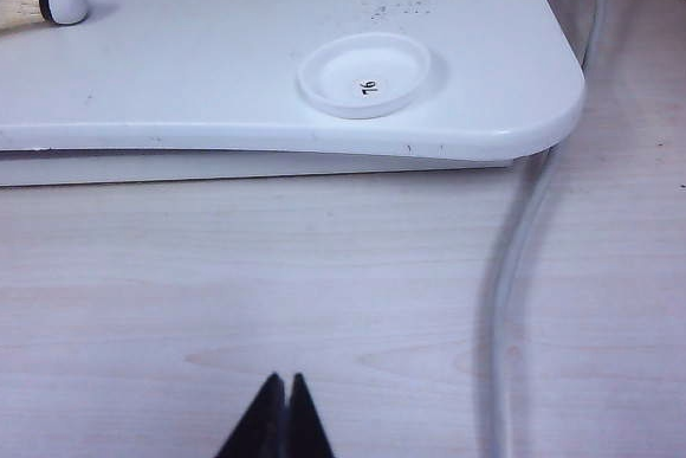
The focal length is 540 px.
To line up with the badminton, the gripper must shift left.
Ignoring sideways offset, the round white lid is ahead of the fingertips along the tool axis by 20.3 centimetres.
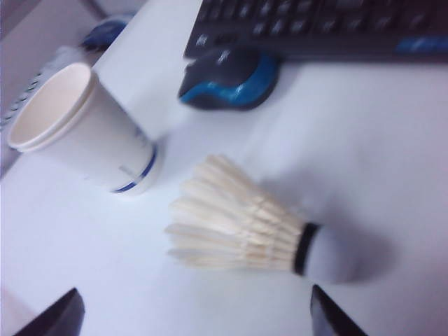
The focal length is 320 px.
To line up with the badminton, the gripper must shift right.
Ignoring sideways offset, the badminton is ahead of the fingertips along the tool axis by 5.4 centimetres.
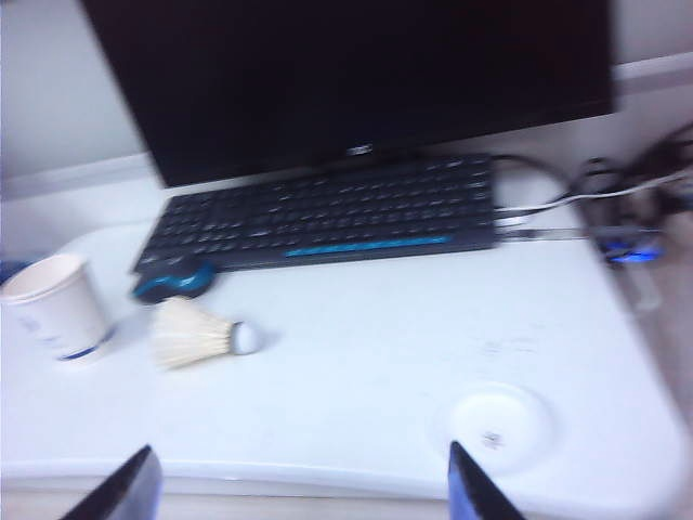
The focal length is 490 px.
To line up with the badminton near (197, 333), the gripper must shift left.
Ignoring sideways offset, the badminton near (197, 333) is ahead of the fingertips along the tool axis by 25.7 centimetres.
